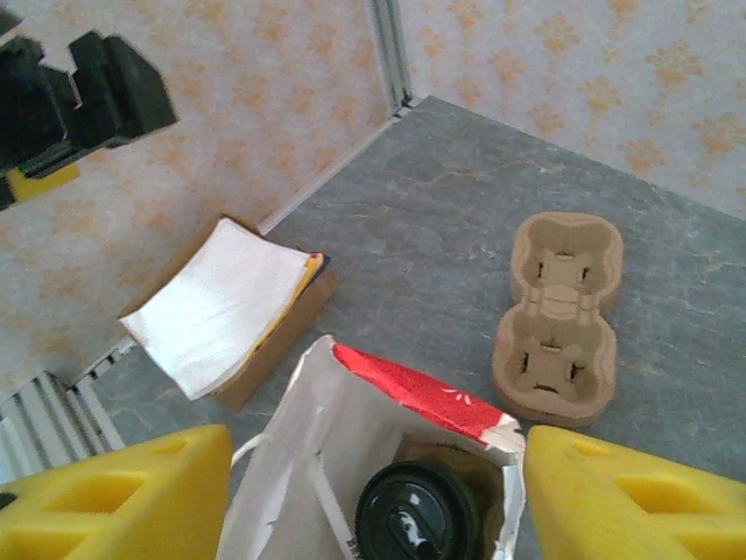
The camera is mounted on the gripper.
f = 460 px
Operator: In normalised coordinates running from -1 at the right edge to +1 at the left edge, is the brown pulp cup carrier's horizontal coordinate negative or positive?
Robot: negative
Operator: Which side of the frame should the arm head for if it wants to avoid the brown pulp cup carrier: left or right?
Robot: left
